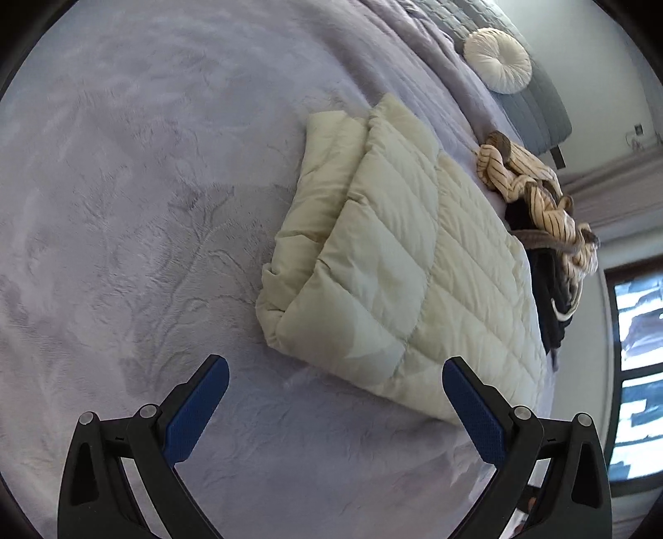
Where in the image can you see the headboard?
(535, 100)

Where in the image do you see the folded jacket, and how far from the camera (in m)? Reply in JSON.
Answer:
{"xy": [406, 265], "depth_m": 0.146}

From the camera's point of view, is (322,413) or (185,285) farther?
(322,413)

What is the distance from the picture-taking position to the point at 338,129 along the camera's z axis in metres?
0.167

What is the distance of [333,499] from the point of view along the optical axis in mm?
137

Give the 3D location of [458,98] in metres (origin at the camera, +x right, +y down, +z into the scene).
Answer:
(0.367, -0.546, 0.539)

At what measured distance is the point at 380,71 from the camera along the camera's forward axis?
0.926 ft

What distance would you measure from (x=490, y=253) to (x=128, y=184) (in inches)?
11.34

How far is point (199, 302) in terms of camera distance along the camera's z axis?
12.3 cm

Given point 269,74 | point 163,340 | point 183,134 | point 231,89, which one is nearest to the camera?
point 163,340

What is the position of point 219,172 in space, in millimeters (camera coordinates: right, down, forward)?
(-74, -71, 141)

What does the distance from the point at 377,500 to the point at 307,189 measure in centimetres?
24.8

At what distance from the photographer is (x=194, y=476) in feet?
0.306

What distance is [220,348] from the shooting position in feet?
0.406

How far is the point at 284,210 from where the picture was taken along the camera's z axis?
0.539ft

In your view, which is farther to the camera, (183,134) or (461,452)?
(461,452)

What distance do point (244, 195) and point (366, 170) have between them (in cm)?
7.9

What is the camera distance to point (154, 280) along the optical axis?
0.361 feet

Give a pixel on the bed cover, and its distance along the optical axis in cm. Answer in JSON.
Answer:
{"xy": [124, 207], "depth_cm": 10.3}

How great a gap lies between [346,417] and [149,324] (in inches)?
5.37
